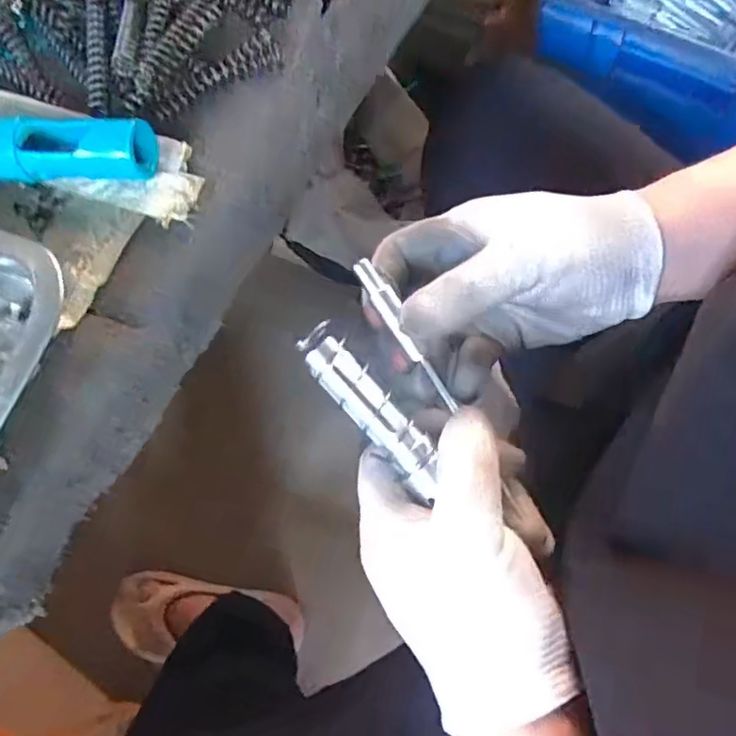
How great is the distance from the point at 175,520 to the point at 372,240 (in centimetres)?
46.3

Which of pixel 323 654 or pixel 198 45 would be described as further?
pixel 323 654

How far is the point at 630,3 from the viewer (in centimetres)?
67.7

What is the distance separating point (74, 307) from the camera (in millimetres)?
293

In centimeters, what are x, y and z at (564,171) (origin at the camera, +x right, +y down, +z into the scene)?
(33.8, -33.8, 102.2)

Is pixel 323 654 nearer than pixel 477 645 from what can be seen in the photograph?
No

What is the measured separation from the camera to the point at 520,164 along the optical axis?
101.8 cm

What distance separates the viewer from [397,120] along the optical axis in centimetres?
85.4

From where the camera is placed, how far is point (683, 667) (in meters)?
0.180

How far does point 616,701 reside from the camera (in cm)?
19.2

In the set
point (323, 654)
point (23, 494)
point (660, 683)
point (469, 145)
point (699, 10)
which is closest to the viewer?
point (660, 683)

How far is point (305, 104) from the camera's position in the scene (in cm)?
32.6

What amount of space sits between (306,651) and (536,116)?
2.878 feet

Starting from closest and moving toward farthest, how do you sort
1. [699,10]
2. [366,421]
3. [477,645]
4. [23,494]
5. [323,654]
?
[477,645]
[366,421]
[23,494]
[699,10]
[323,654]

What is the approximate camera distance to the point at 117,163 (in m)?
0.298

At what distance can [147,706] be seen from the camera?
45.6 centimetres

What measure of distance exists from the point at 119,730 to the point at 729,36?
40.40 inches

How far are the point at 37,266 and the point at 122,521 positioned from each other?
0.599m

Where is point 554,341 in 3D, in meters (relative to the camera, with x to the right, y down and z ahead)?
(0.092, -0.013, 0.291)

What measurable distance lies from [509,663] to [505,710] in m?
0.016

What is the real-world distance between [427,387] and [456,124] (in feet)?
2.768

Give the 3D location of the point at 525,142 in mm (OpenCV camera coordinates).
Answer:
(263, -376, 989)

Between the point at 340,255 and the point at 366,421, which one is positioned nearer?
the point at 366,421
